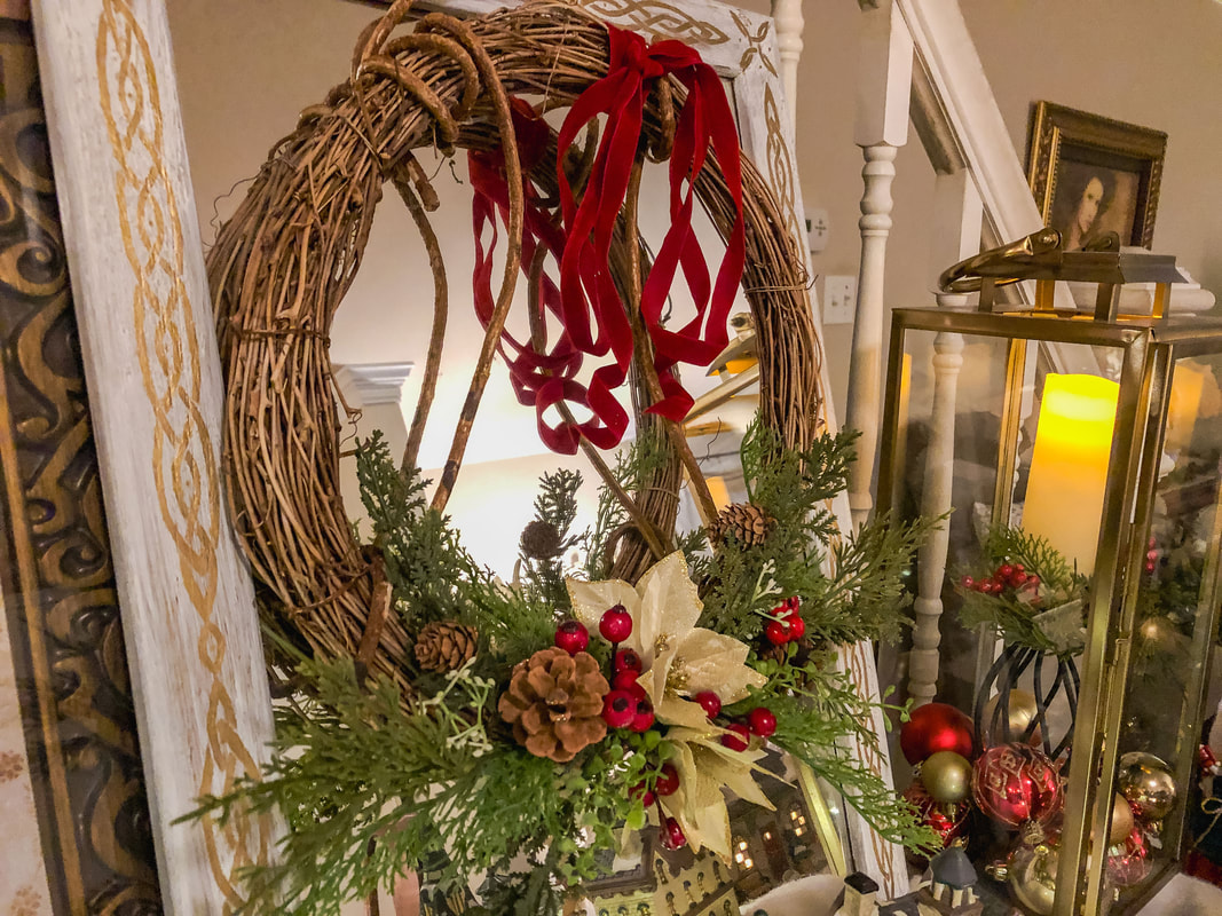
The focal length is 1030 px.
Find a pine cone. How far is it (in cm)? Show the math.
Pixel: (557, 703)
Edges: (548, 757), (565, 652)
Span in the image = sqrt((565 - 548)**2 + (757 - 652)**2) = 106 px
Physical span ~ 6.0 cm
Depth = focal length * physical span / span in the image = 1030 * 6.0 / 106 = 58.3 cm
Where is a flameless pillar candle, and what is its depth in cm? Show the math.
Pixel: (1072, 464)
Edges: (1067, 560), (1079, 377)
Span in the image = sqrt((1079 - 1067)**2 + (560 - 377)**2) = 183 px
Physical span ~ 15.9 cm
Depth = focal length * physical span / span in the image = 1030 * 15.9 / 183 = 89.5 cm
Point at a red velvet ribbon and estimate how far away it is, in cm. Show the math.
Pixel: (596, 235)
Edges: (573, 451), (654, 44)
Span in the image = sqrt((654 - 573)**2 + (451 - 44)**2) = 415 px
Physical span ~ 27.2 cm
Depth = focal length * physical span / span in the image = 1030 * 27.2 / 415 = 67.5 cm
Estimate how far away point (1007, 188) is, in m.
1.138
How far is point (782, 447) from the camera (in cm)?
75.2
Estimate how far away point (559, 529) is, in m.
0.733
